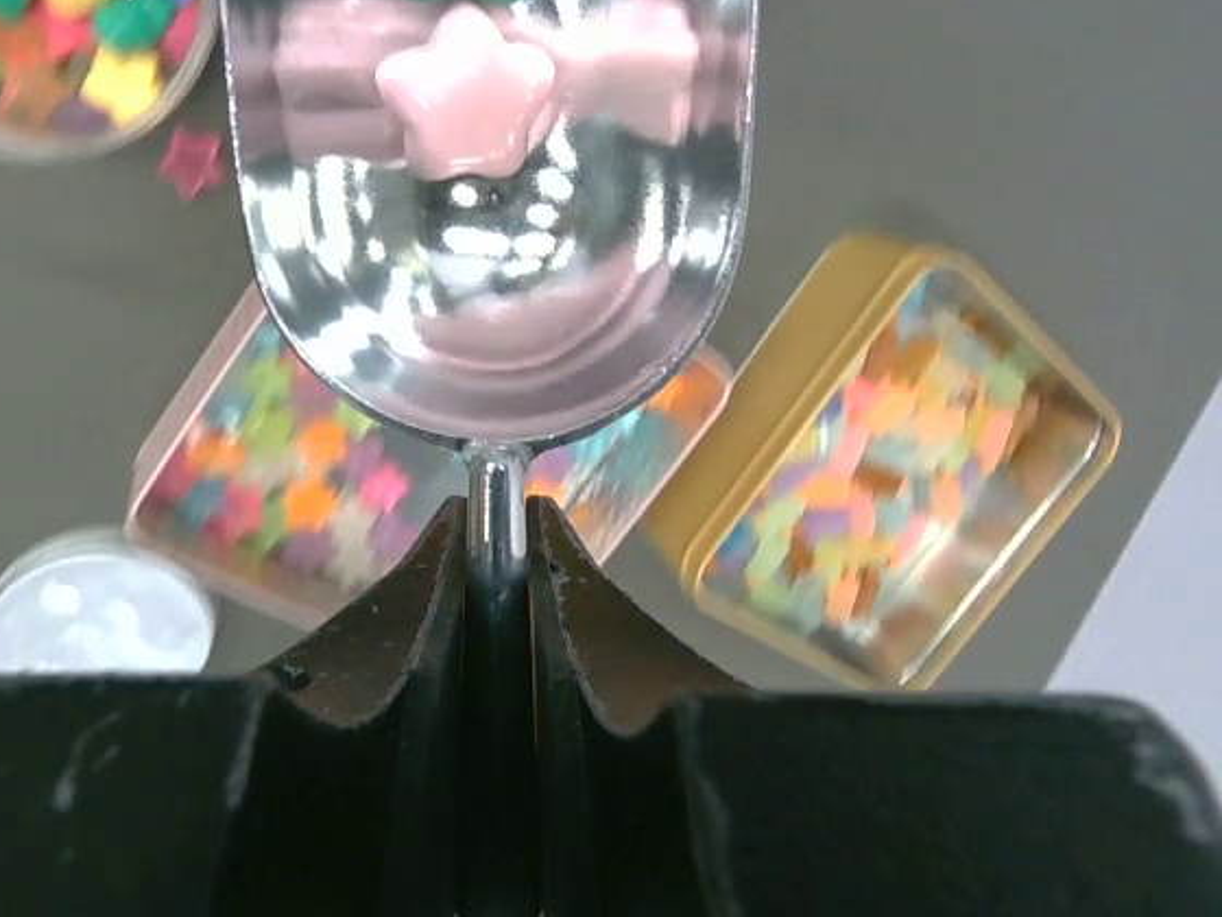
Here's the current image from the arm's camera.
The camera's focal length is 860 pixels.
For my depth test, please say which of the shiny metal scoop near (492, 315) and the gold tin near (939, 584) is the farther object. the gold tin
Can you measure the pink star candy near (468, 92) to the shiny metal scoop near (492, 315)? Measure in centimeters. approximately 2.6 centimetres
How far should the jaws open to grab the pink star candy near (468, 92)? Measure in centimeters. approximately 1.9 centimetres
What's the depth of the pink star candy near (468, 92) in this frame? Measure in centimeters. approximately 9.9 centimetres
